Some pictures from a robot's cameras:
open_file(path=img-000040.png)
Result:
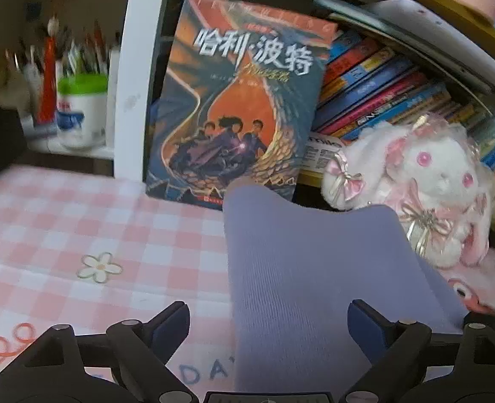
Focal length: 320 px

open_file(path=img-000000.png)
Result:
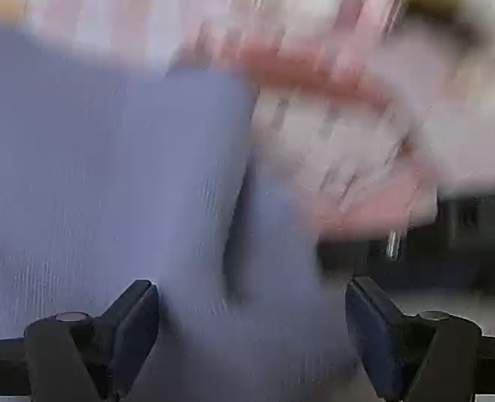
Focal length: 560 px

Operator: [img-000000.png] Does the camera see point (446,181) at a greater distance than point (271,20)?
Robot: Nope.
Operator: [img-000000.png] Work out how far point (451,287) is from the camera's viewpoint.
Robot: 0.188 m.
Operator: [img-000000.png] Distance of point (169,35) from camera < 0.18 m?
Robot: Nope.
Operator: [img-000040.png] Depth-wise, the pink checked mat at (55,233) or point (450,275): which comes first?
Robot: The pink checked mat at (55,233).
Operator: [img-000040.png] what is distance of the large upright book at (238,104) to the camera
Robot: 0.316 m.
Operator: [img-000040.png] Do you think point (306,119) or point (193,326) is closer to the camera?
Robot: Point (193,326).
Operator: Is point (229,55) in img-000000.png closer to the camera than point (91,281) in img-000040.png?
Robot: Nope.
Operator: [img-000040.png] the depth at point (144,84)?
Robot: 0.321 m.
